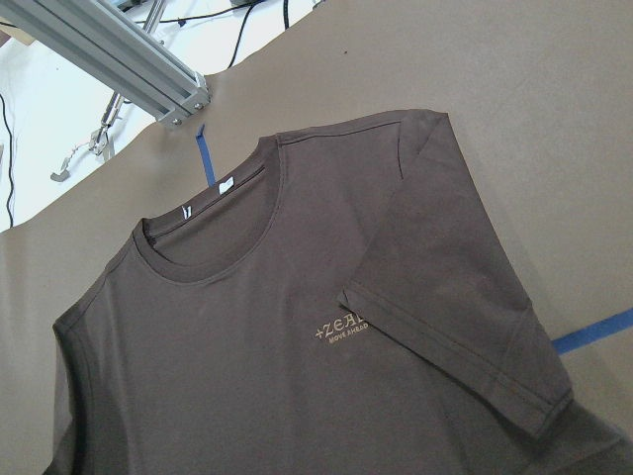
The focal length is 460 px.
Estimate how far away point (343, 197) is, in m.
0.407
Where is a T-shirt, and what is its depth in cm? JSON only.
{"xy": [323, 316], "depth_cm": 38.1}
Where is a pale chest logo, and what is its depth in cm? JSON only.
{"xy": [350, 324], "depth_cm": 36.8}
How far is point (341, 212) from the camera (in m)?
0.403
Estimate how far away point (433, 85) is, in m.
0.399
